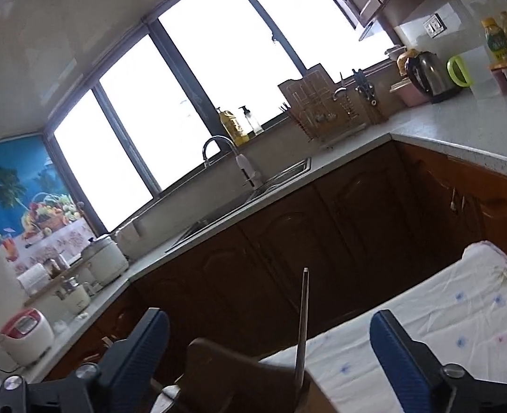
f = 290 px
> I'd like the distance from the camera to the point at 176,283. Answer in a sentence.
In camera coordinates, the point at 176,283 has a depth of 1.34 m.
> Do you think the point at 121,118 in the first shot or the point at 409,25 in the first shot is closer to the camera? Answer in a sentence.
Comparing the point at 121,118 in the first shot with the point at 409,25 in the first shot, the nearer to the camera is the point at 409,25 in the first shot.
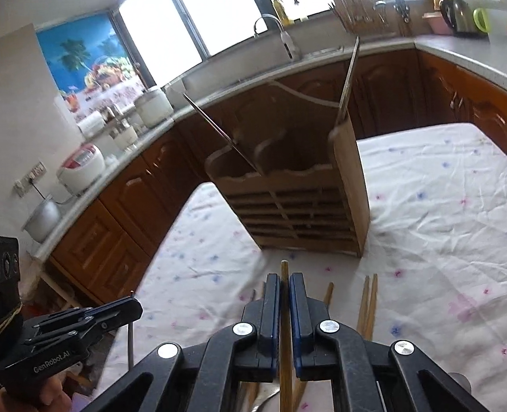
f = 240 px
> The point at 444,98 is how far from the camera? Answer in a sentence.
The camera is separated from the point at 444,98 by 0.60 m.
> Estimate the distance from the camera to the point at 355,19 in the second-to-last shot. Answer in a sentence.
Judging by eye, the point at 355,19 in the second-to-last shot is 1.25 m from the camera.
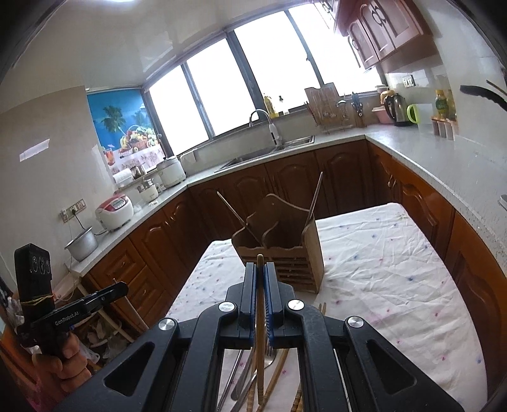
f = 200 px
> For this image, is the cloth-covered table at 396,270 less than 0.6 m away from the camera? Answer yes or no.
Yes
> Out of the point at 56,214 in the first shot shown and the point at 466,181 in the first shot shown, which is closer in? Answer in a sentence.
Between the point at 466,181 in the first shot shown and the point at 56,214 in the first shot shown, the nearer to the camera turns out to be the point at 466,181 in the first shot shown.
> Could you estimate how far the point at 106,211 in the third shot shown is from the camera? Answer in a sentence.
The depth of the point at 106,211 in the third shot shown is 1.02 m.
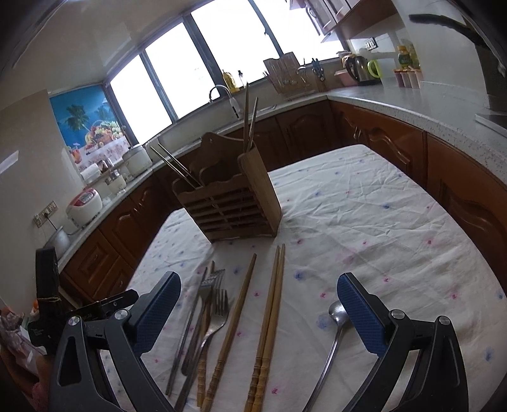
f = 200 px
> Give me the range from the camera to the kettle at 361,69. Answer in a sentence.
The camera sees the kettle at 361,69 at a depth of 0.87 m.
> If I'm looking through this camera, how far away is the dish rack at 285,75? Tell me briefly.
The depth of the dish rack at 285,75 is 1.21 m.
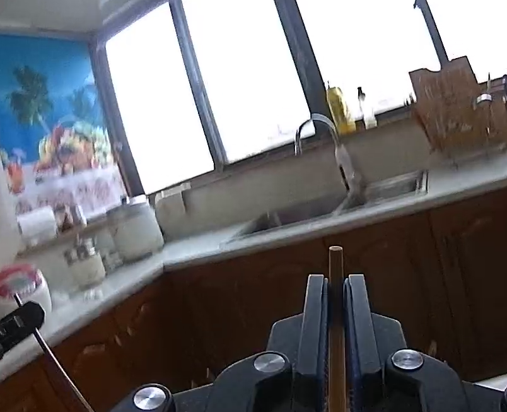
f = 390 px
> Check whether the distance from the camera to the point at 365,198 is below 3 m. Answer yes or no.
Yes
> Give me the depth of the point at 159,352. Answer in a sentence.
The estimated depth of the point at 159,352 from the camera is 1.43 m.
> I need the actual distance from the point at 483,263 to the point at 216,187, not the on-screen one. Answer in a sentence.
A straight line from the point at 483,263 to the point at 216,187 would be 1.38 m long.
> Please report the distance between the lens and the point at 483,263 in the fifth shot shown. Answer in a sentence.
The distance from the camera to the point at 483,263 in the fifth shot shown is 1.06 m.
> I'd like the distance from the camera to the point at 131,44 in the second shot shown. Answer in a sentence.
The distance from the camera to the point at 131,44 in the second shot shown comes out to 1.77 m.
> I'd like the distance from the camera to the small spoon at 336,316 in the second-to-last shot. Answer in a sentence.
The camera depth at the small spoon at 336,316 in the second-to-last shot is 0.17 m.
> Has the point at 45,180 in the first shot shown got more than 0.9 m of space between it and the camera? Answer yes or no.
Yes
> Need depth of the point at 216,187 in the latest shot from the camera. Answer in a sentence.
The estimated depth of the point at 216,187 in the latest shot from the camera is 2.06 m.
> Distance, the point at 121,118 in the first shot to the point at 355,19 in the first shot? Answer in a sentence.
The point at 121,118 in the first shot and the point at 355,19 in the first shot sit about 1.70 m from each other.
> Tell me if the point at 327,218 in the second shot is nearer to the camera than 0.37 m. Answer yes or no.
Yes
